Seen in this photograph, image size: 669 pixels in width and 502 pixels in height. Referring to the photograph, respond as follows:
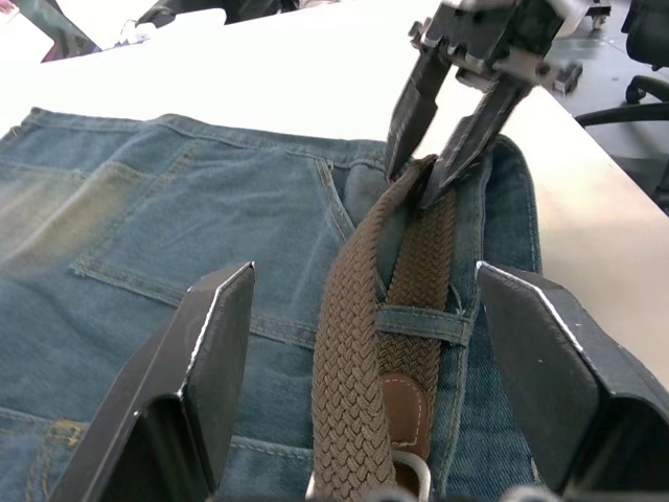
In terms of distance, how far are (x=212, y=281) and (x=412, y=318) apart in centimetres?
11.6

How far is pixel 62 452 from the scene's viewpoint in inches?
7.16

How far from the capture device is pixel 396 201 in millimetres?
203

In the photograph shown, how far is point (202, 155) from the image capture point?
0.329 metres

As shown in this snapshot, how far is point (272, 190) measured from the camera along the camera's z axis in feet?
0.946

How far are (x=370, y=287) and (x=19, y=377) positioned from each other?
0.197 metres

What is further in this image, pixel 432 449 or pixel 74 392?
pixel 74 392

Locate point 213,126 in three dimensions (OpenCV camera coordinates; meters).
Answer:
(-0.104, -0.106, 0.357)

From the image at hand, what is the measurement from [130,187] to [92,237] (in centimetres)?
5.1

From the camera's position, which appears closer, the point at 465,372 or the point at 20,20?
the point at 465,372

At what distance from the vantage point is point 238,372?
3.09 inches

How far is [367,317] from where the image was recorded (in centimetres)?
12.6

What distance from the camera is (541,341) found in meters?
0.070

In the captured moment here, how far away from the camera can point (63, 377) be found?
0.210 m

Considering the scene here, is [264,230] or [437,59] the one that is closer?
[437,59]

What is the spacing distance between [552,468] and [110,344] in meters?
0.219

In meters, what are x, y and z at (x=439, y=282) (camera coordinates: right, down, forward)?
(0.049, 0.016, 0.191)

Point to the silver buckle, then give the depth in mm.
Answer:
[417, 480], 112 mm
